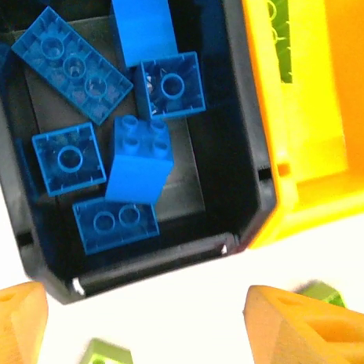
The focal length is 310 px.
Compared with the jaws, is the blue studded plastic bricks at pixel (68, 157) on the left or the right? left
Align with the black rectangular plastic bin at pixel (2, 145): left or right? left
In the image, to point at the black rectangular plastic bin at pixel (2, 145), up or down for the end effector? up
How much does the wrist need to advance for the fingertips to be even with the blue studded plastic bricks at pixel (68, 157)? ~3.4 in
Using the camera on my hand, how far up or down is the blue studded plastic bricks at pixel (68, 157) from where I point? 0.5 in up
